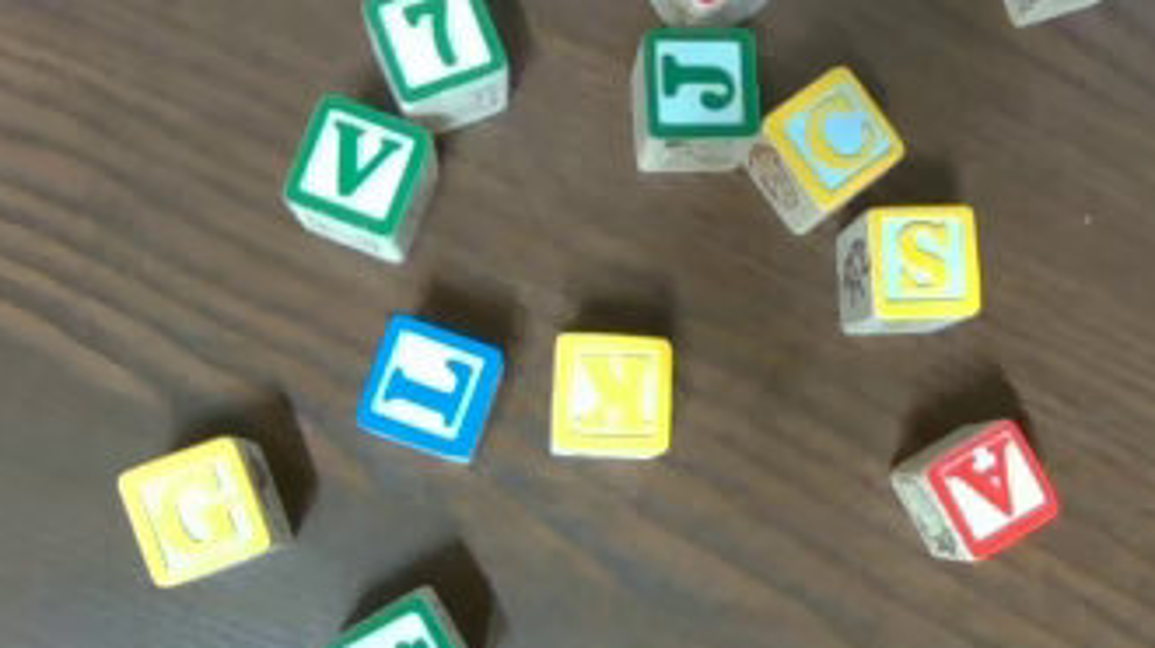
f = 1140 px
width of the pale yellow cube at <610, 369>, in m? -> The pale yellow cube at <610, 369>: about 0.030 metres.
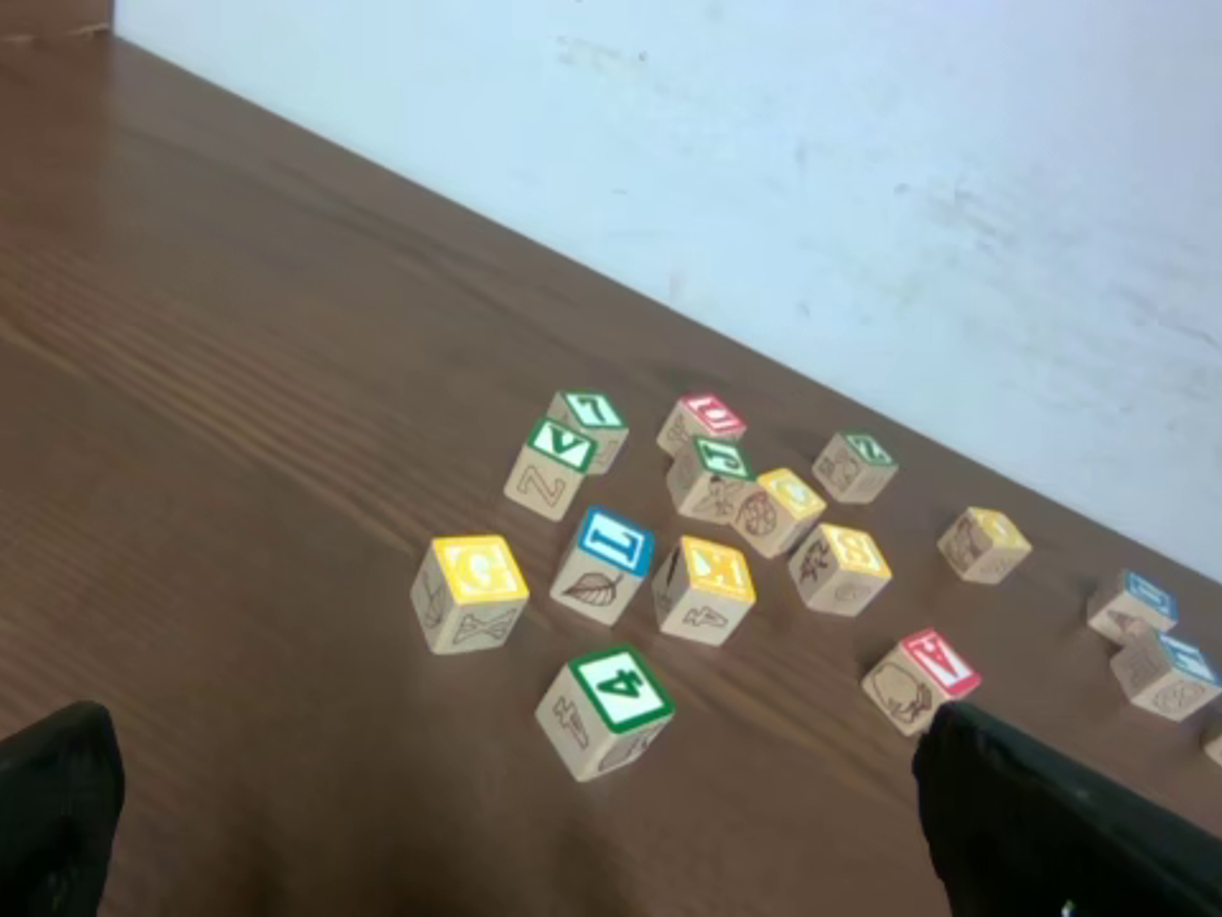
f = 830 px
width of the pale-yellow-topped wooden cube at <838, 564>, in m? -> The pale-yellow-topped wooden cube at <838, 564>: about 0.045 metres.
